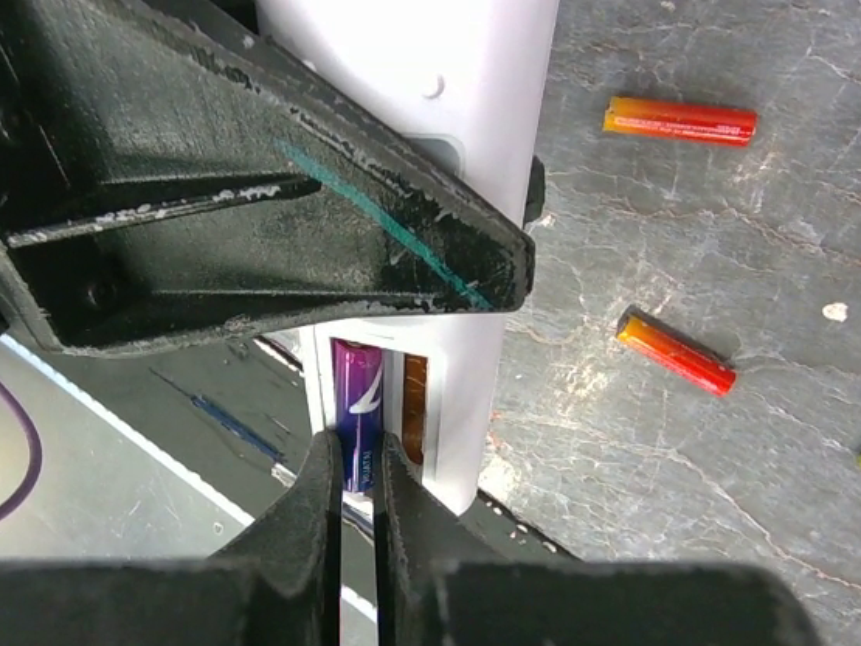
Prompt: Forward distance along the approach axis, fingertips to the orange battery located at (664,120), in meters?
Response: About 0.097 meters along the axis.

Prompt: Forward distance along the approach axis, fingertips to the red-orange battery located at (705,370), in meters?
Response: About 0.055 meters along the axis.

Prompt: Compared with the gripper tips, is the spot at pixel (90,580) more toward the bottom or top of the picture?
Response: The spot at pixel (90,580) is nearer the bottom of the picture than the gripper tips.

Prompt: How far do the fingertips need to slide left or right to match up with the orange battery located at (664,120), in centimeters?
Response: Roughly 9.6 centimeters right for the orange battery located at (664,120).

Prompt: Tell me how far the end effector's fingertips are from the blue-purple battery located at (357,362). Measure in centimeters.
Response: The fingertips are 2.9 centimeters from the blue-purple battery located at (357,362).

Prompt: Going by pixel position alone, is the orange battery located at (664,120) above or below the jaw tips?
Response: The orange battery located at (664,120) appears above the jaw tips in the photo.

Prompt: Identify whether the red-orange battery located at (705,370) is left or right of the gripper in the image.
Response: Hmm, right.

